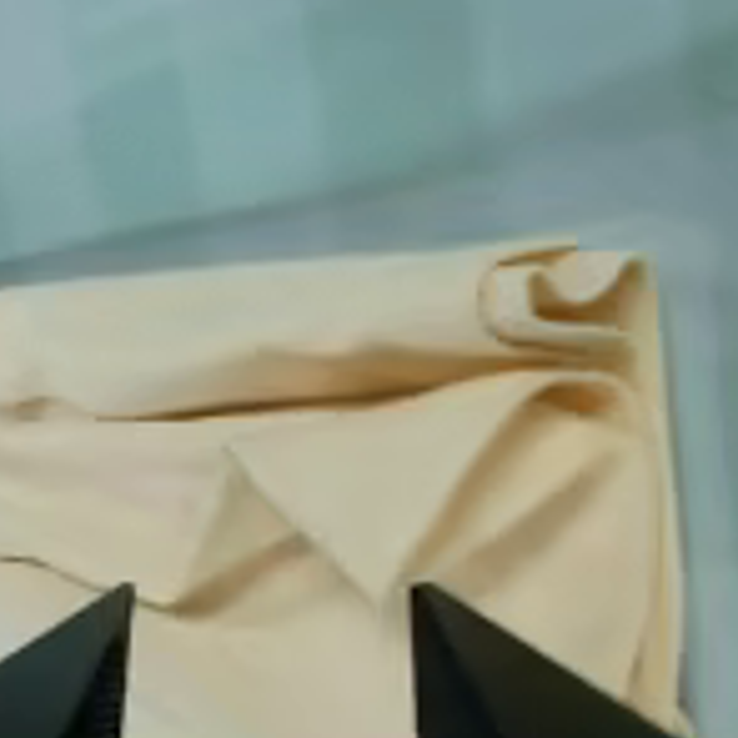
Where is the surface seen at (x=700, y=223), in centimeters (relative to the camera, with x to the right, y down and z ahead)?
(5.5, -2.4, 19.8)

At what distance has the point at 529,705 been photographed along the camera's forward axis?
14.5 cm

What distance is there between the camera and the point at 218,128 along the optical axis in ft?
0.85

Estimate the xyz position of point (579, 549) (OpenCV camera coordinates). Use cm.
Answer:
(4.0, 3.5, 22.5)

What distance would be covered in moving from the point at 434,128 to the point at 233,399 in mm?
84

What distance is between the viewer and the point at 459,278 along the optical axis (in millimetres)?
225

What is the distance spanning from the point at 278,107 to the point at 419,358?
0.06 meters

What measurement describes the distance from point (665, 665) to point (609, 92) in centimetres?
10.5

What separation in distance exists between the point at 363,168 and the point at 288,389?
54mm

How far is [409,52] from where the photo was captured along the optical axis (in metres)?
0.22

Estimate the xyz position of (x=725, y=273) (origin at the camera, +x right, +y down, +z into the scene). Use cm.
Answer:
(5.9, -1.6, 19.8)

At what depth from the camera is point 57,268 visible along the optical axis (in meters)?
0.31

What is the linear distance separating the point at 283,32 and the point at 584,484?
0.11m

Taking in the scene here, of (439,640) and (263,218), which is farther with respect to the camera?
(263,218)

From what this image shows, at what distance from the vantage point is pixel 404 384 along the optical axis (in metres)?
0.24

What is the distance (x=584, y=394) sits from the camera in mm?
220

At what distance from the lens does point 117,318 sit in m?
0.29

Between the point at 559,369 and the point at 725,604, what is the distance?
52 millimetres

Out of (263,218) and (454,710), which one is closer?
(454,710)

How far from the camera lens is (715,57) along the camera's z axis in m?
0.19
